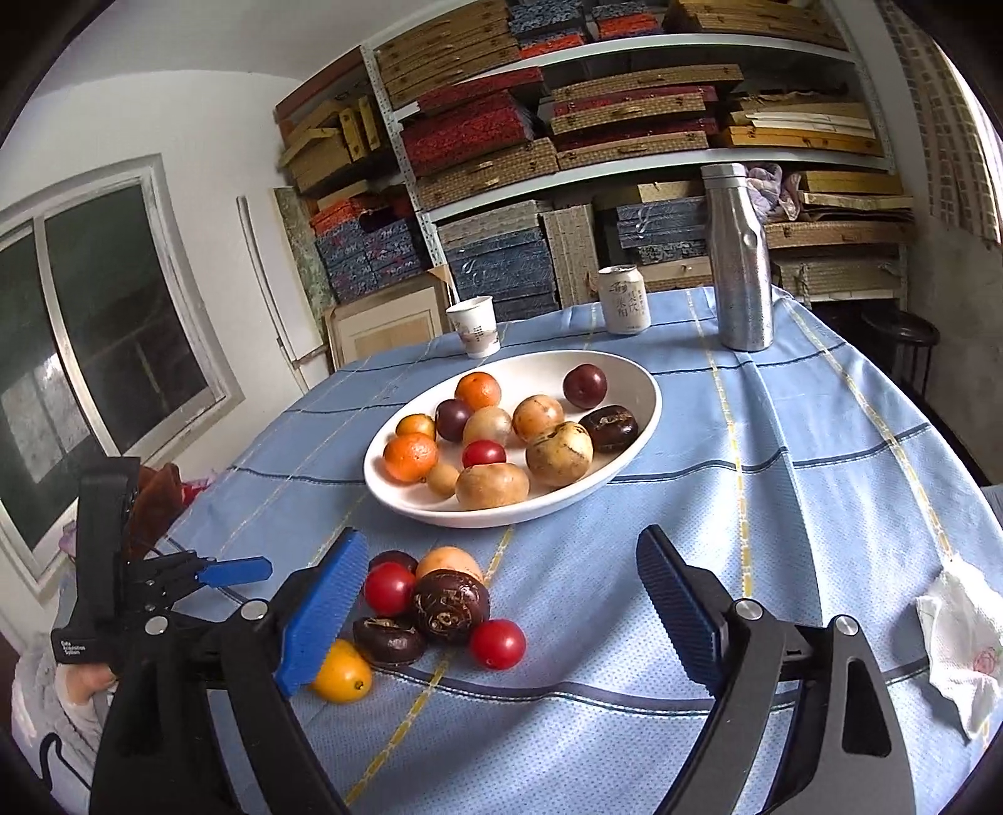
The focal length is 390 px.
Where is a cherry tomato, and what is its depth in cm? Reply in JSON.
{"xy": [496, 641], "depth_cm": 16.0}
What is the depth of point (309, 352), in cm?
155.3
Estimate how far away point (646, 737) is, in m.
0.112
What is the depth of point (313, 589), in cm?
7.9
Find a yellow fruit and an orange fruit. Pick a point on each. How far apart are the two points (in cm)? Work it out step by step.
Yellow fruit: at (343, 680), depth ≈ 14.9 cm
Orange fruit: at (409, 456), depth ≈ 29.6 cm
Gap across the image ≈ 10.3 cm
Depth gap = 29.6 - 14.9 = 14.7 cm
Straight-line distance = √(gap across the image² + depth gap²) = √(10.3² + 14.7²) = 17.9 cm
